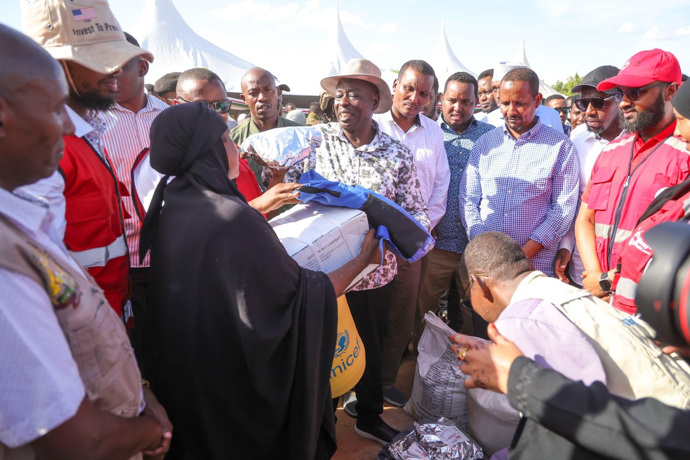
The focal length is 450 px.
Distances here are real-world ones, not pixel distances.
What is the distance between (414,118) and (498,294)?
2.24 metres

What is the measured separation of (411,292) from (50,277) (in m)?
2.81

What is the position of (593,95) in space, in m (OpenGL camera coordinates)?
(2.06, 1.12, -3.74)

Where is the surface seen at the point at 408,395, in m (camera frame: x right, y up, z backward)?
(0.53, -1.39, -3.79)

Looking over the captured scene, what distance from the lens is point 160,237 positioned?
5.82ft

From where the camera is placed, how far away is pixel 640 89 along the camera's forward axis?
2793 mm

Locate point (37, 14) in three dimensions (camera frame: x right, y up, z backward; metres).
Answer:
(-1.44, 1.01, -2.11)

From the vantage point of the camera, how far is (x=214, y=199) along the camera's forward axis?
1.72 meters

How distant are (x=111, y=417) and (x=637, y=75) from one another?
3.25m

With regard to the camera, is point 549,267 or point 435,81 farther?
point 435,81

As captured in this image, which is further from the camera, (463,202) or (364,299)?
(463,202)

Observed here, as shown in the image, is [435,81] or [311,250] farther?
[435,81]

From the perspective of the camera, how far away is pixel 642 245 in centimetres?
223

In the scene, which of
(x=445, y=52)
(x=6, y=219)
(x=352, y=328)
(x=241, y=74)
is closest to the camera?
(x=6, y=219)

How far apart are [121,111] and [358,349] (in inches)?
77.4

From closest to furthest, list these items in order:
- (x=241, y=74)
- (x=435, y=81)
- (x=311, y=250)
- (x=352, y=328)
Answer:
(x=311, y=250)
(x=352, y=328)
(x=435, y=81)
(x=241, y=74)

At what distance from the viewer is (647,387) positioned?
1456 mm

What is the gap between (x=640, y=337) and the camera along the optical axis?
61.6 inches

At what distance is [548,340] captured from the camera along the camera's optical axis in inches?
58.4

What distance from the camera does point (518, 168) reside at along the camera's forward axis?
3.44 meters

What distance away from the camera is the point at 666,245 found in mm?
1147

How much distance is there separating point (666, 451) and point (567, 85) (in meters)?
26.0

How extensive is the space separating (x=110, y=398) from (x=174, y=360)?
641mm
